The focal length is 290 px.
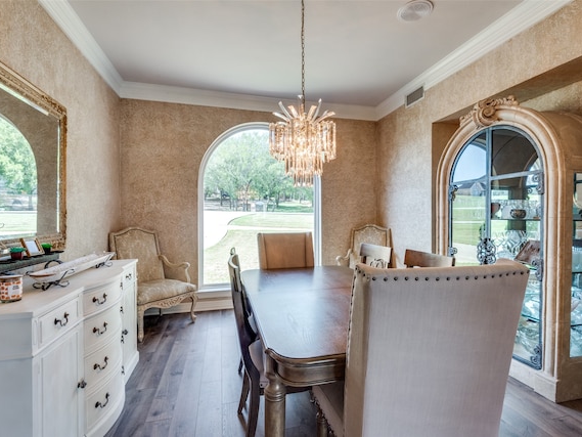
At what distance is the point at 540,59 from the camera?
210 centimetres

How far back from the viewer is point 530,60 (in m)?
2.17

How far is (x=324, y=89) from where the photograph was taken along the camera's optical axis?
371cm

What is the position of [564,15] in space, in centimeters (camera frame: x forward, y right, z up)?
(195, 186, 138)

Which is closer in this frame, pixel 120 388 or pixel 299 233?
pixel 120 388

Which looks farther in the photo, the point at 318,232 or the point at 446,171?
the point at 318,232

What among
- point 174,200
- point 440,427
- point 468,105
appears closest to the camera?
point 440,427

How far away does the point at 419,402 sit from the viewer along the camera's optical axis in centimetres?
100

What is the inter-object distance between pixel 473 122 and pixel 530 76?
47 cm

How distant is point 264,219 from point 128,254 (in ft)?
5.76

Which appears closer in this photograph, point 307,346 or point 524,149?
point 307,346

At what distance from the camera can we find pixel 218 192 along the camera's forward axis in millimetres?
4095

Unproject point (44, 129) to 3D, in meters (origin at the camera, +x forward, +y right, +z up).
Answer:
(2.06, -1.68, 0.61)

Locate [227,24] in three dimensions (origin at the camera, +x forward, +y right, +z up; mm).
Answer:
(2439, -519, 1599)

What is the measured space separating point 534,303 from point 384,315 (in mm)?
2085

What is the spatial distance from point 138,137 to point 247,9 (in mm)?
2191

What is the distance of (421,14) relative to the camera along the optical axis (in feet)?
7.40

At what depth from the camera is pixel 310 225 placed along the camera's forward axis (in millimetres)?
4407

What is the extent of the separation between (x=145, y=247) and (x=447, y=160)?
3.48 meters

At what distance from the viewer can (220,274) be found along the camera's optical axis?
4.09 m

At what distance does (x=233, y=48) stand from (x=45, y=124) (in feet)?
5.46

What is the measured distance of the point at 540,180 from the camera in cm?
204

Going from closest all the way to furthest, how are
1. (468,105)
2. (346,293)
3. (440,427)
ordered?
1. (440,427)
2. (346,293)
3. (468,105)
